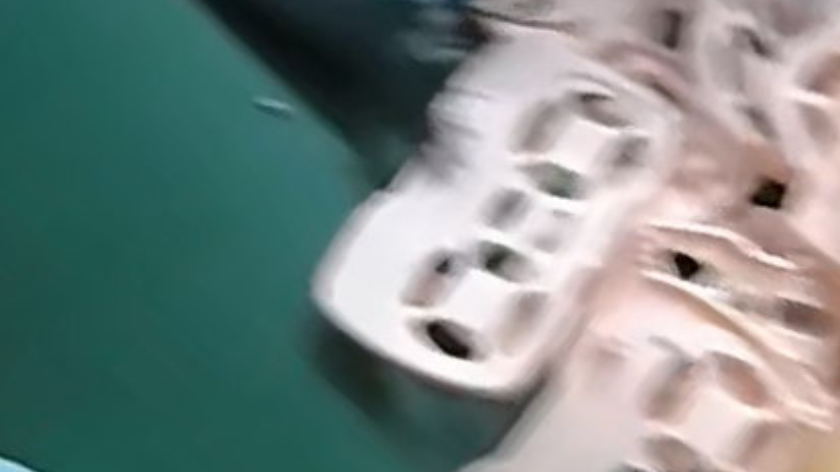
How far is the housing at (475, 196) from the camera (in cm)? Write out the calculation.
Endpoints: (595, 59), (398, 369)
Physical size ≈ 8.6 cm
Size in pixels = √((595 − 398)² + (369 − 59)²) = 367 px
Focal length ≈ 1320 px
Distance from the camera = focal length × physical size ÷ size in pixels = 1320 × 8.6 ÷ 367 = 30.9 cm
